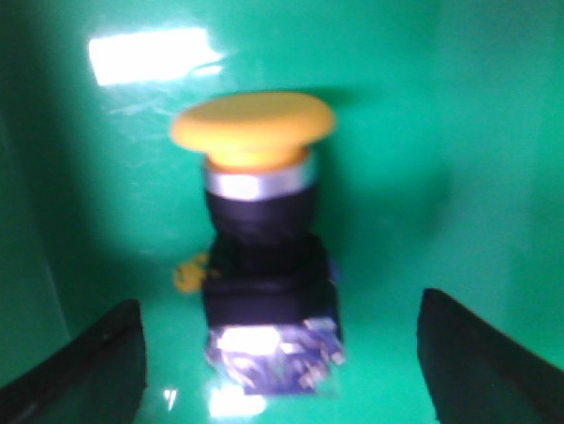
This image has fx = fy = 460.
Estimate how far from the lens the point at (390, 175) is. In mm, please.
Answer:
141 millimeters
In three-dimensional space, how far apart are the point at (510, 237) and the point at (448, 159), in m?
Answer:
0.034 meters
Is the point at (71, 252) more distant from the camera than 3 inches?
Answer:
Yes
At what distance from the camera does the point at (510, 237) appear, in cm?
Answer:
14.9 centimeters
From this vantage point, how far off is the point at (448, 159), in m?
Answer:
0.140 meters
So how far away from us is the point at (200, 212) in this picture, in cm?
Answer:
14.5 centimeters
